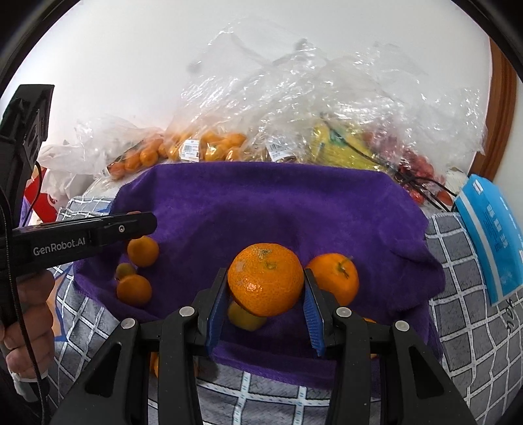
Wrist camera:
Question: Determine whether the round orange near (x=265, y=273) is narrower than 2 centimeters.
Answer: no

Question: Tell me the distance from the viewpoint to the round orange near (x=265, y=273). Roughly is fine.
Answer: 4 inches

